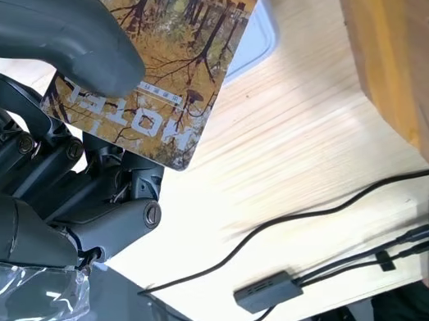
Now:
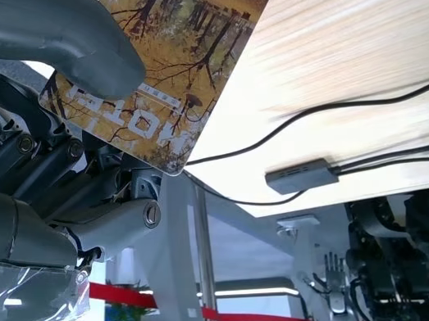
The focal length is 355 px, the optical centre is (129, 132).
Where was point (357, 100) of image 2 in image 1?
[303, 212]
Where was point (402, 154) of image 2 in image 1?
[352, 259]
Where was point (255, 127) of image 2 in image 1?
[219, 245]
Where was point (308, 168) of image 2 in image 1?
[272, 282]
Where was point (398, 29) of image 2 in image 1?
[323, 151]
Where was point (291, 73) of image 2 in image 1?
[244, 192]
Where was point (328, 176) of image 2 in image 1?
[292, 288]
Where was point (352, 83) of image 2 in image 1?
[297, 198]
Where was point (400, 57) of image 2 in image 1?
[330, 173]
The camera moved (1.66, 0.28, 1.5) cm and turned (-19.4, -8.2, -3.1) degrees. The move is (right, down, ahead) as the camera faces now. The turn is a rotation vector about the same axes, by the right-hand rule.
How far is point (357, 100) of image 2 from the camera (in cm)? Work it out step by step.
Match in image 1: (303, 212)
Lens distortion: small
Corrected for the turn = (303, 212) rotated by (19.4, 8.2, 3.1) degrees = (365, 103)
Shift in x = 365 - 357 = 8 px, too small to triangulate
Depth by eye: about 30.3 cm
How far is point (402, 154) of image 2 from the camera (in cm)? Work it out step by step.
Match in image 1: (352, 259)
Lens distortion: small
Corrected for the turn = (352, 259) rotated by (19.4, 8.2, 3.1) degrees = (407, 153)
Shift in x = 407 - 402 = 5 px, too small to triangulate
Depth by eye: about 38.0 cm
